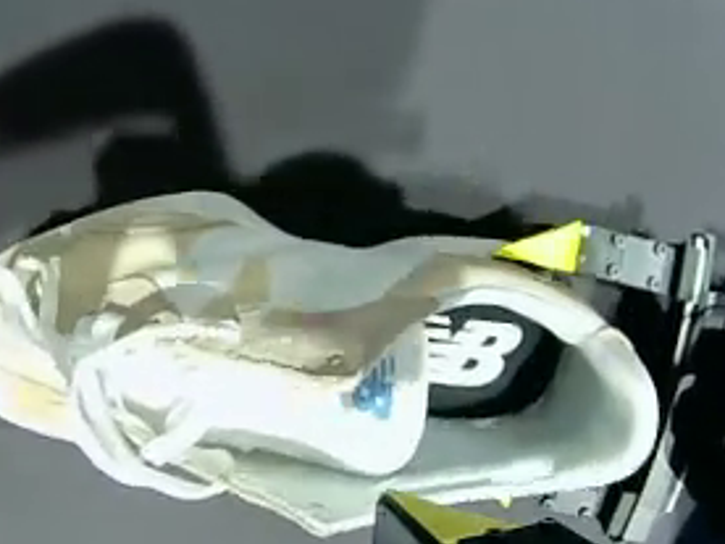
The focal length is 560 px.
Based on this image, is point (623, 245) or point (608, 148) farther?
point (608, 148)

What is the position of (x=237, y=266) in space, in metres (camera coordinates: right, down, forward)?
(-0.043, -0.002, 0.187)

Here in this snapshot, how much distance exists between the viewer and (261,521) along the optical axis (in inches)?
10.90

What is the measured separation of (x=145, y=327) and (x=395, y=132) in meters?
0.14

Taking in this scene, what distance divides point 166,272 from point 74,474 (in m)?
0.16

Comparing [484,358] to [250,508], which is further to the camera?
[250,508]

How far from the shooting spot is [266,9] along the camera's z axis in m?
0.23

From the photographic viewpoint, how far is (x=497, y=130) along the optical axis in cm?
25.5

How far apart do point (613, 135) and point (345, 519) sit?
0.730 ft

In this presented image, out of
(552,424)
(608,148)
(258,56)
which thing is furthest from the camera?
(608,148)

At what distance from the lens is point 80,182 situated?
0.771 feet

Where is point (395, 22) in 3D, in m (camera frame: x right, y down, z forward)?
(0.021, -0.114, 0.241)

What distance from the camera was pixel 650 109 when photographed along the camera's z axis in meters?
0.26

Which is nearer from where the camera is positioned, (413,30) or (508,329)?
(508,329)

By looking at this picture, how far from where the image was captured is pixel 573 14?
0.820 feet

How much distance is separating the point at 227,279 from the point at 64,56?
14.7 centimetres

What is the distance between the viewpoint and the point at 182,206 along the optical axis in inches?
9.15

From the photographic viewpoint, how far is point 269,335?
6.47 inches

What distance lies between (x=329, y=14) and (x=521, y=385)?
0.18 meters

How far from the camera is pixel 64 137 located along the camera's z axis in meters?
0.23

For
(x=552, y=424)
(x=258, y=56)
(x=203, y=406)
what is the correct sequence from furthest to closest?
1. (x=258, y=56)
2. (x=552, y=424)
3. (x=203, y=406)

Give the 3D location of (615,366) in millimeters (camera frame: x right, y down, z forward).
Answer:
(85, 29, 168)

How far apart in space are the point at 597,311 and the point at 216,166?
20.5cm
